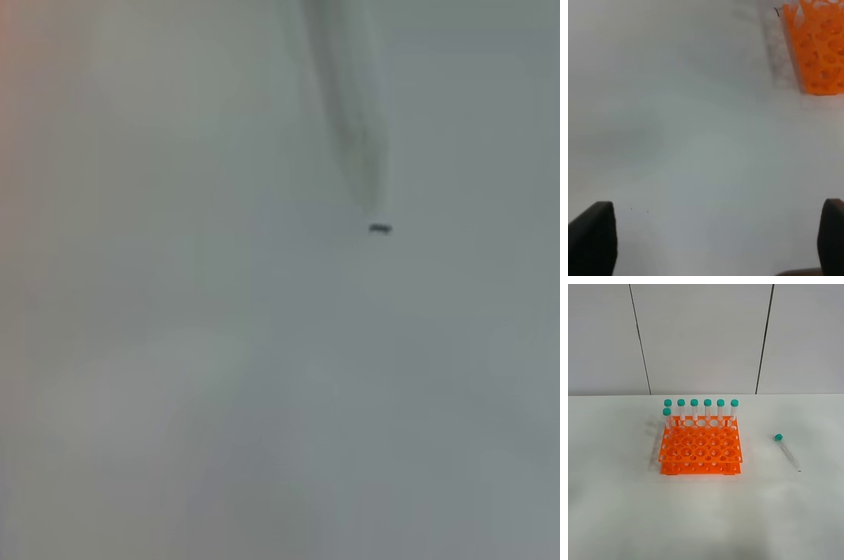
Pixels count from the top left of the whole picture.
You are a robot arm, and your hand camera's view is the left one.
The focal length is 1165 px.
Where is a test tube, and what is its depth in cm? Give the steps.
Pixel: (338, 68)
Edge pixels: (316, 76), (373, 62)
Span in the image = √((373 - 316)² + (76 - 62)²) = 59 px
Actual span ≈ 2.1 cm
Depth = focal length · actual span / span in the image = 1165 · 2.1 / 59 = 41.5 cm
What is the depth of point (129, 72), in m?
0.423
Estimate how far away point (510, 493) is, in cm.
37.1
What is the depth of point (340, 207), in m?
0.403
